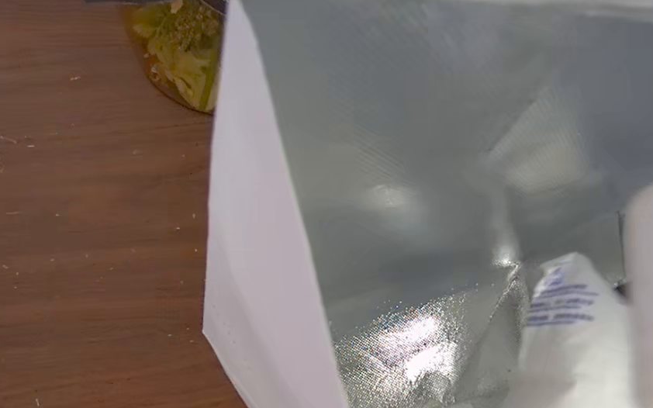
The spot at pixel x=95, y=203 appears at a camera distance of 15.7 inches.
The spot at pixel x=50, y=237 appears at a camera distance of 15.1 inches.
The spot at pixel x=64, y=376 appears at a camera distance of 13.3 inches.
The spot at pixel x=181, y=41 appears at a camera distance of 16.3 inches.
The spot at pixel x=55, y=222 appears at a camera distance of 15.3 inches.
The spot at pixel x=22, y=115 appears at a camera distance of 16.9 inches.
